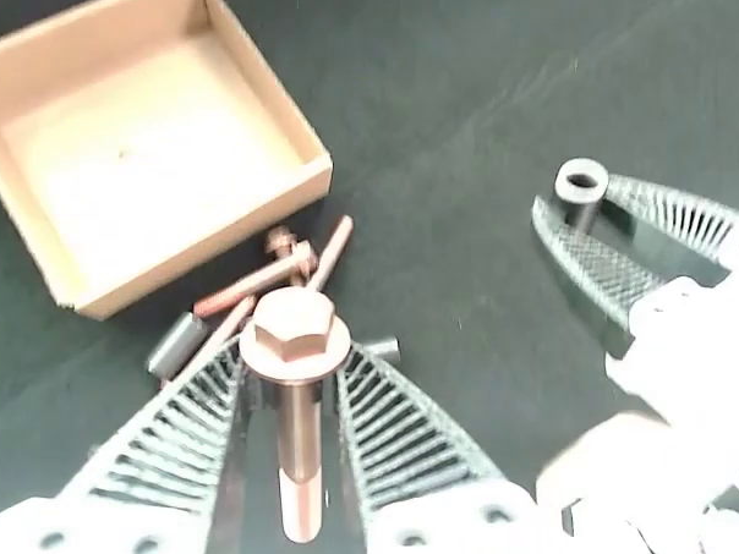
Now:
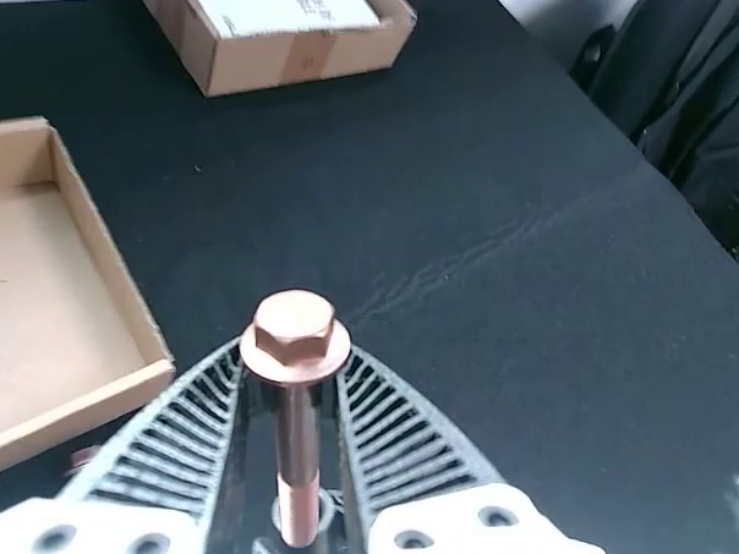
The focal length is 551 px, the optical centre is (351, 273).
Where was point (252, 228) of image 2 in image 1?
[381, 41]
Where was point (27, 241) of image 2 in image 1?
[200, 78]
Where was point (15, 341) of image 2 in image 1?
[209, 159]
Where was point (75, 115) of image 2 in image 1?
out of view
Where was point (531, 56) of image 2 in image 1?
out of view
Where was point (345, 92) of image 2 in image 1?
out of view
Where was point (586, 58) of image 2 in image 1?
out of view
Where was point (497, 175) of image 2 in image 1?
out of view
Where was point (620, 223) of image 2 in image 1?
out of view
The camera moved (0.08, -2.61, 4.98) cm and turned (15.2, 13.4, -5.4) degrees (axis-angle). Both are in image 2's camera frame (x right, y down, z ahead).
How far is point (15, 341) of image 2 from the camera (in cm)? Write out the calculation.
In image 1: (209, 159)
Lens distortion: small
With the camera's turn undone = (209, 159) rotated by (-15.2, -13.4, 5.4) degrees = (70, 284)
Shift in y = 284 - 341 = -57 px
Pixels from centre = 284 - 273 = 11 px
Depth = (focal length × move down - pixels from centre × move ahead) / shift = (551 × (-2.61) - 11 × 4.98) / (-57) = (-1438.11 - 54.78) / (-57) = -1492.89 / (-57) = 26.2 cm
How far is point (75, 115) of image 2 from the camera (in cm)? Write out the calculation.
In image 1: out of view, so can't triangulate
Estimated depth ≈ 35.1 cm
